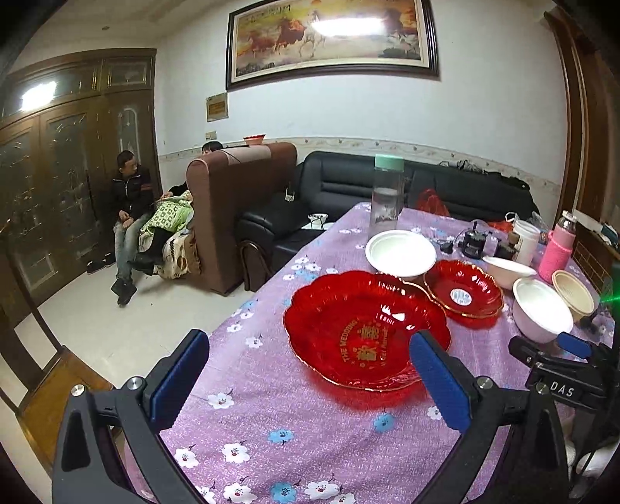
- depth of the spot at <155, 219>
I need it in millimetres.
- I'd say 1496 mm.
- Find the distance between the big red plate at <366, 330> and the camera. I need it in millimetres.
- I'd say 307 mm.
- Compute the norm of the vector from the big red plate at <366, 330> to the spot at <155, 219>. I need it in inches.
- Around 69.2 in, point to point.
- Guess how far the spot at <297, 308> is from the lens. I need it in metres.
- Around 0.298 m.
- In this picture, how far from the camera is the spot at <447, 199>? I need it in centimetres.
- I'd say 134.5 cm.
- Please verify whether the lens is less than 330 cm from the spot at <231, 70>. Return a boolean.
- true
